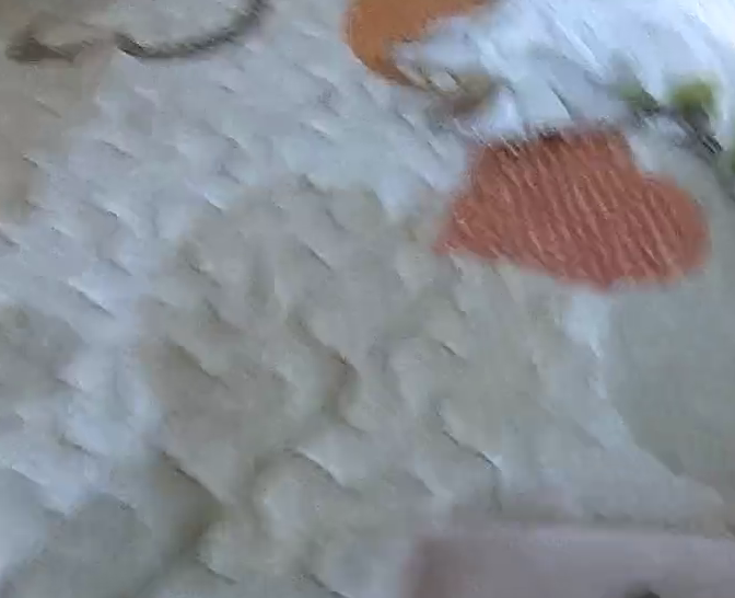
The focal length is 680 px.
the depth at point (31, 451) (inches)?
about 5.5 inches
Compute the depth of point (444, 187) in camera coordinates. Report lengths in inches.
about 8.2 inches
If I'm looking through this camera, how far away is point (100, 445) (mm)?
about 142 millimeters
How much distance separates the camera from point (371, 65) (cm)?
about 24.9 centimeters
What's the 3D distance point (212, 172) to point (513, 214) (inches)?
about 3.6 inches
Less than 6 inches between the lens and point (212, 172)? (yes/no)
no
